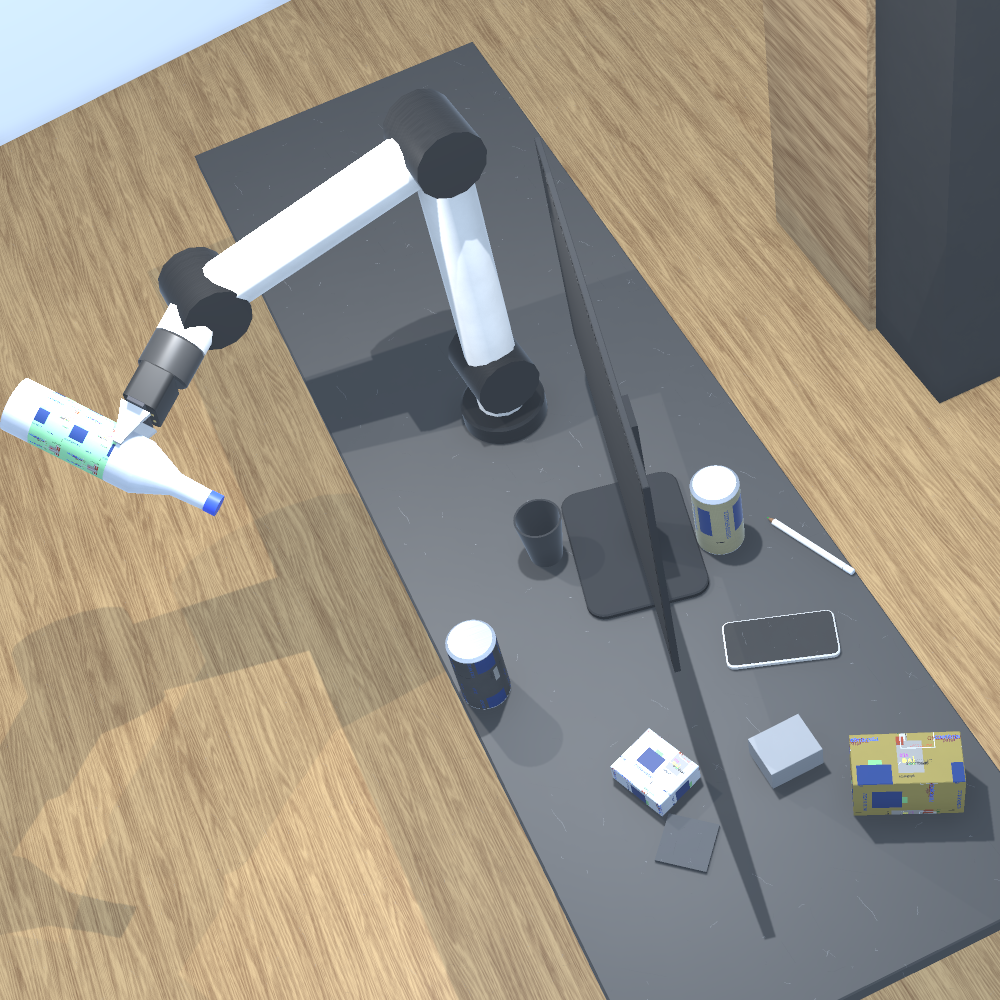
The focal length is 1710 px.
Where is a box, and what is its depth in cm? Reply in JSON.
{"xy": [907, 773], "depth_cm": 201.4}
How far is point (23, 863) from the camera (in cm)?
304.9
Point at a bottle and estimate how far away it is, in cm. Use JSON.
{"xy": [98, 447], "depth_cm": 222.6}
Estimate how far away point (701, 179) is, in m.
3.826
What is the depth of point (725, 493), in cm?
225.6
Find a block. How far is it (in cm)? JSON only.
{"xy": [785, 751], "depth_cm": 210.7}
